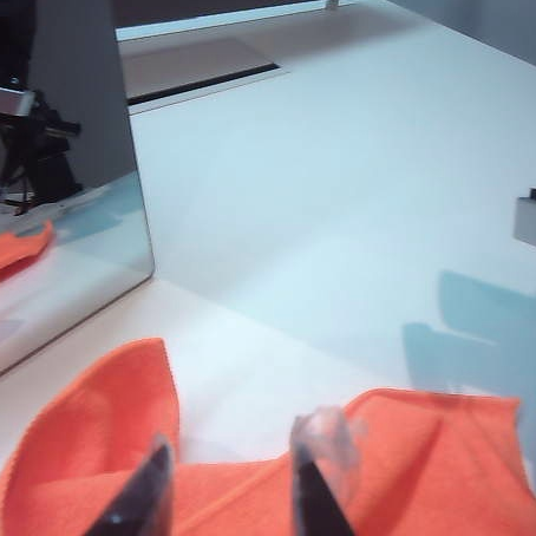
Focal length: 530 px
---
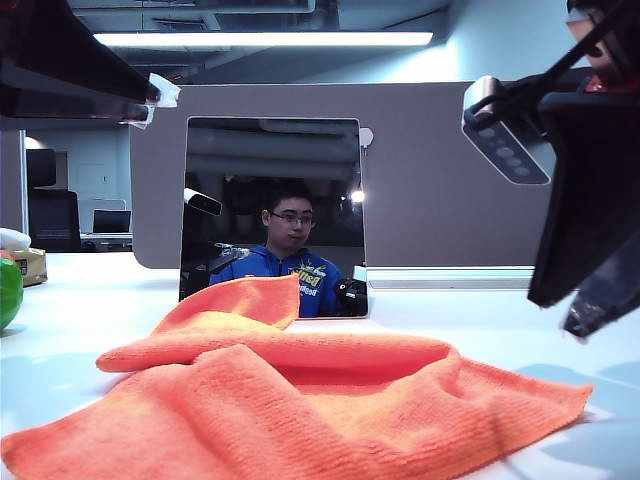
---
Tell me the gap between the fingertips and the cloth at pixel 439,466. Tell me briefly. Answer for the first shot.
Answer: The separation between the fingertips and the cloth at pixel 439,466 measures 24.0 cm.
